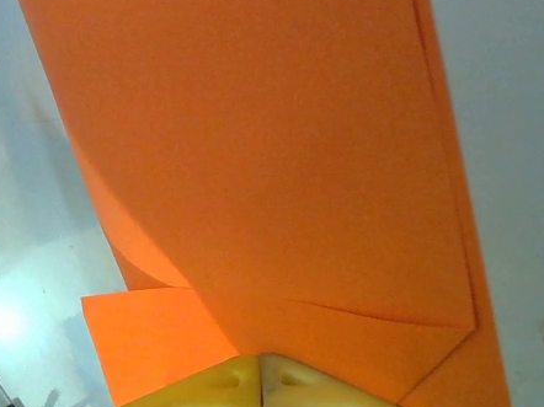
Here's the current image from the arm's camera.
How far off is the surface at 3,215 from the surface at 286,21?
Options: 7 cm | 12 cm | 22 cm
22 cm
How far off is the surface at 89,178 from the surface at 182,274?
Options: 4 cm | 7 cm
4 cm
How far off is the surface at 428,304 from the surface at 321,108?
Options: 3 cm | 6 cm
3 cm
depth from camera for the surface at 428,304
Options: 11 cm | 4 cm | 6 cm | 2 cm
6 cm
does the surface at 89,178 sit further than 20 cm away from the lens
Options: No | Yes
No
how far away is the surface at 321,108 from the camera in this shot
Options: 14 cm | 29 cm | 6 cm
6 cm
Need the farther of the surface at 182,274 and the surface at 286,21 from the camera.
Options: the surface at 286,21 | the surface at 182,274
the surface at 182,274
